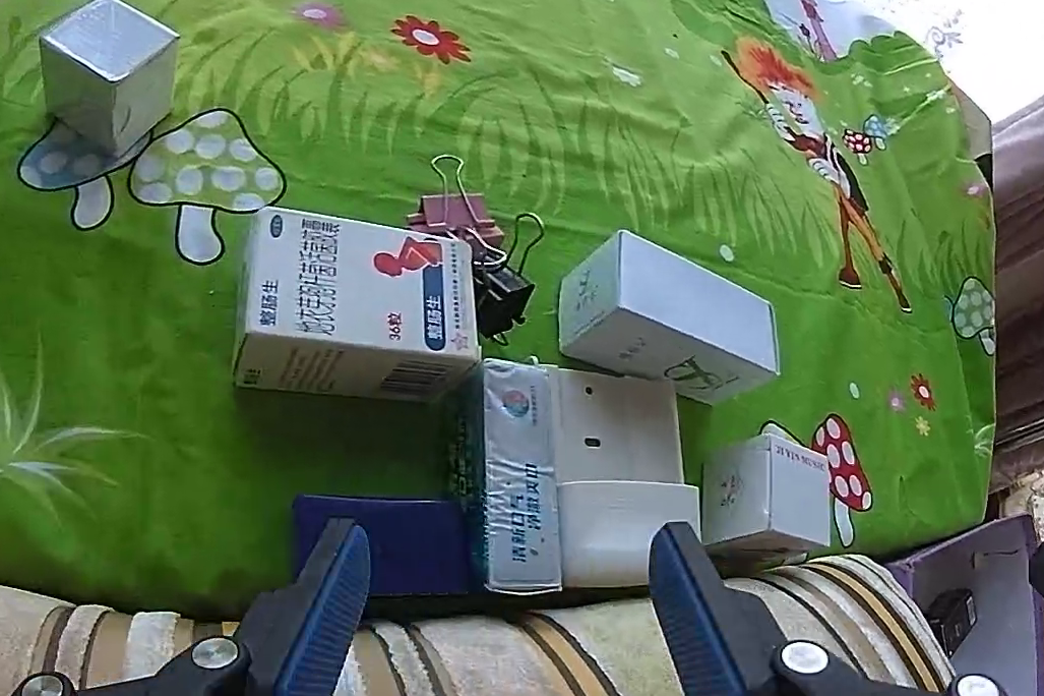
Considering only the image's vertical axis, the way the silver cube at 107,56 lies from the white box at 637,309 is up.
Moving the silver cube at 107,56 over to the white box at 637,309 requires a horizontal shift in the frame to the right.
